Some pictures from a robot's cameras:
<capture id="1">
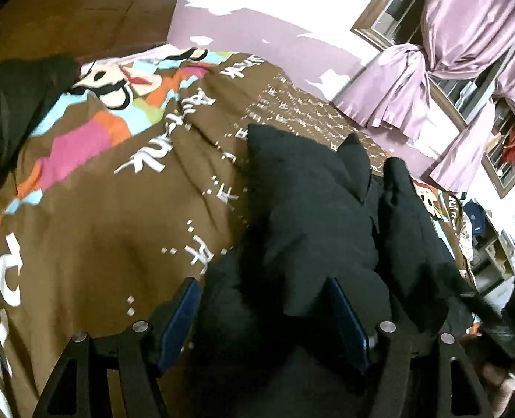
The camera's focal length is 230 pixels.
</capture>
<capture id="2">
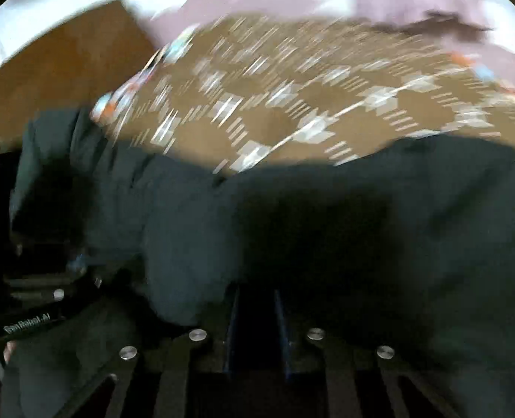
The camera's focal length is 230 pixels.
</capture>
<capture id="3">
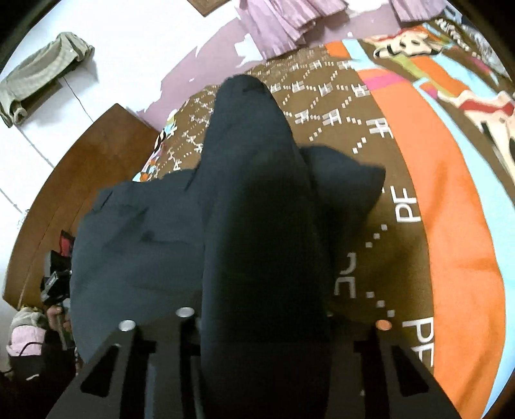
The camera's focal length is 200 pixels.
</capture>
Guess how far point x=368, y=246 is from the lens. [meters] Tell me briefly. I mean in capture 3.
0.119 m.
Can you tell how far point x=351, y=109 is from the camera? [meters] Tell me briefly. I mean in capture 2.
Around 0.198 m.
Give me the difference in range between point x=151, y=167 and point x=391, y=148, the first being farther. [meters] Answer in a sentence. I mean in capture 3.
Point x=151, y=167 is 0.622 m farther back.
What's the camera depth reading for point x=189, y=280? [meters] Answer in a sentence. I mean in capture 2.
Its depth is about 0.136 m.
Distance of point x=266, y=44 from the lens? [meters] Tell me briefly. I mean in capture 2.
Close to 0.432 m.
